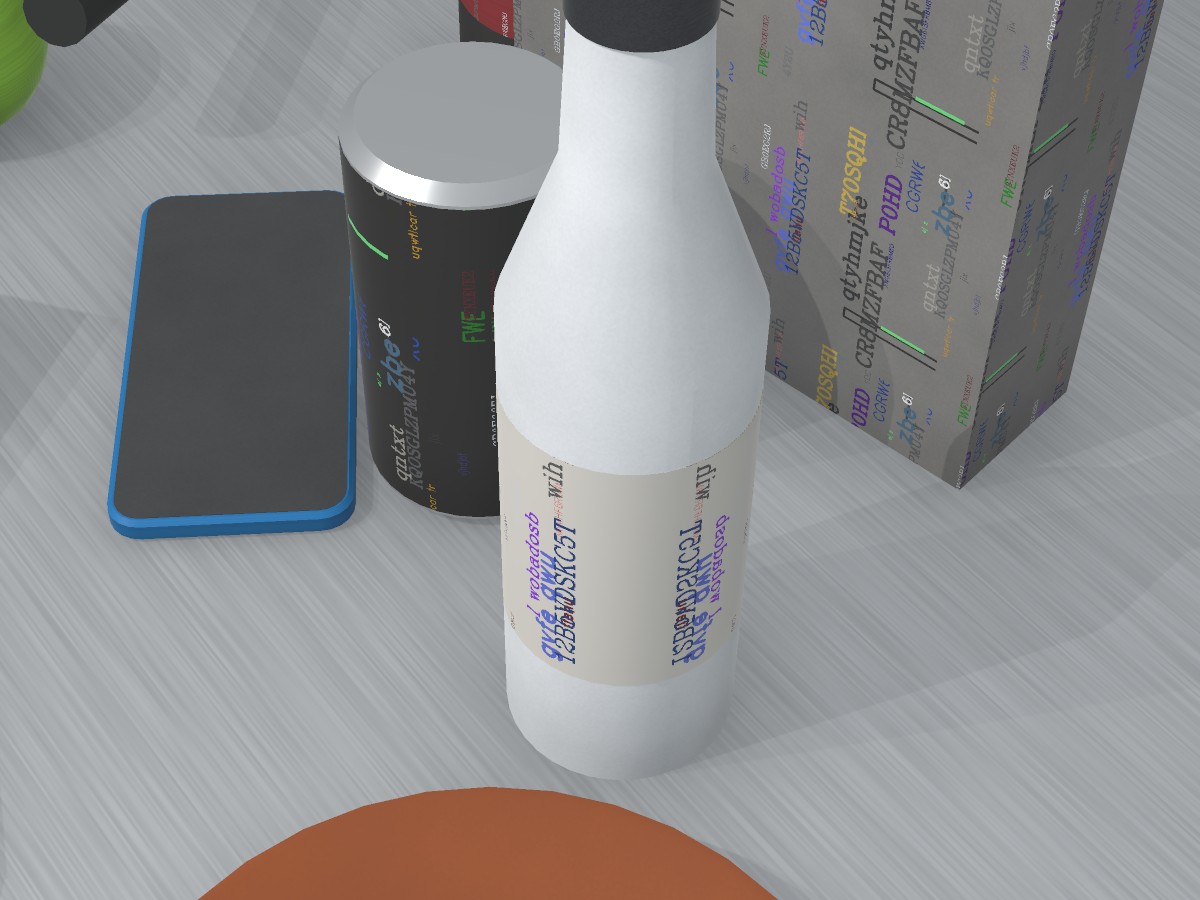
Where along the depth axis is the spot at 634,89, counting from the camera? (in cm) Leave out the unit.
38.9
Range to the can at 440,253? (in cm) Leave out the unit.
51.1
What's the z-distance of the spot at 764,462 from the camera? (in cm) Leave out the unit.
60.5
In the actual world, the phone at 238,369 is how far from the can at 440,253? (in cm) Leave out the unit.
12.8
